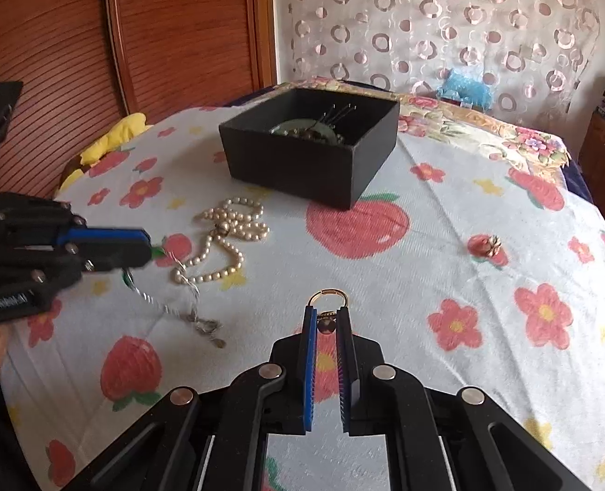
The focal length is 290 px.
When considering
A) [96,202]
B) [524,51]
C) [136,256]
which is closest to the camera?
[136,256]

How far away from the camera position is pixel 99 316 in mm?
167

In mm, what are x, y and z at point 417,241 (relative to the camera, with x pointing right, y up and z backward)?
(82, 3, -193)

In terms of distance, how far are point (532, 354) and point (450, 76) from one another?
2.069m

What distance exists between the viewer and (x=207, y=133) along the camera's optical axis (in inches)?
14.18

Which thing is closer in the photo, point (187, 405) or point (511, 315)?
point (187, 405)

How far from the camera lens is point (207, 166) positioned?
29.0 centimetres

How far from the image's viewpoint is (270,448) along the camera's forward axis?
11.0 centimetres

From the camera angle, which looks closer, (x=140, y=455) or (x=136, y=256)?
(x=140, y=455)

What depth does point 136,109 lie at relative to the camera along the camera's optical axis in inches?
30.66

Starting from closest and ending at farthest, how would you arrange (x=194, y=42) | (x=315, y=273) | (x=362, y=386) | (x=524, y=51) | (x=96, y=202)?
(x=362, y=386), (x=315, y=273), (x=96, y=202), (x=194, y=42), (x=524, y=51)

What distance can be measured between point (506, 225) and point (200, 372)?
0.827ft

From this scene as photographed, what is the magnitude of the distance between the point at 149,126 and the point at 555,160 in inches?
56.73

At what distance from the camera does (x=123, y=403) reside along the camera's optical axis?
0.124 meters

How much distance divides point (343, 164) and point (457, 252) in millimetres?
103

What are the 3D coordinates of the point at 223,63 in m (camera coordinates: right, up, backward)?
(-0.363, 0.793, -1.037)

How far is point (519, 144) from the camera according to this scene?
0.890 m

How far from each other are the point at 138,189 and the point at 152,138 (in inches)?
6.23

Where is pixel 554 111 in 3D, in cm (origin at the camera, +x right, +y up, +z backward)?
(166.4, 91.9, -118.6)

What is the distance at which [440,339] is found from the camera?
0.141m

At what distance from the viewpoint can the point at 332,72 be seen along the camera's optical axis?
192.8 cm

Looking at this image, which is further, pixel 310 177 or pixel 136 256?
pixel 310 177

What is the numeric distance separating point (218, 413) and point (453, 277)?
0.529 feet
